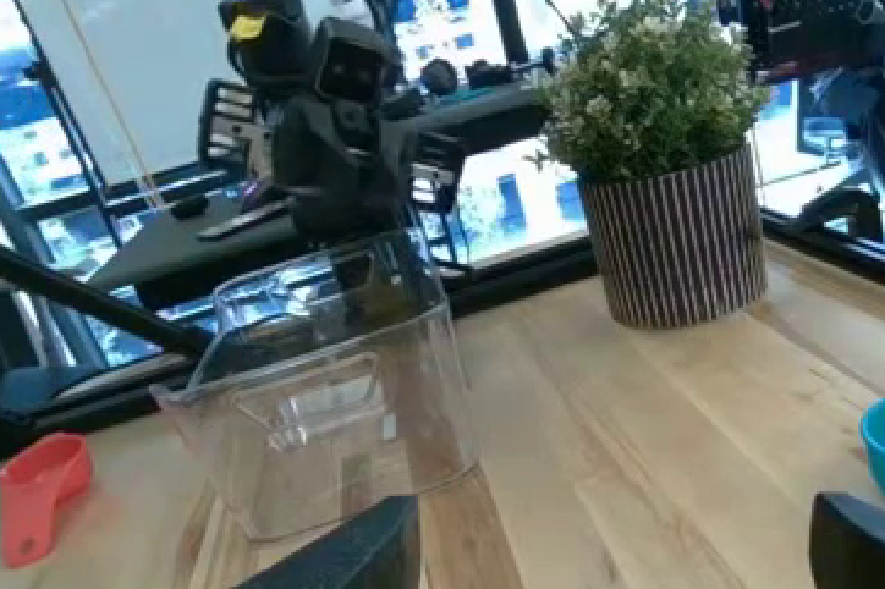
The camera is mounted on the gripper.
To tow the leafy green plant toward the nearer side edge of the picture, do you pull it left?
no
If this photo were printed mirror-reversed across a two-page spread, which page would the leafy green plant be on, left or right?
left
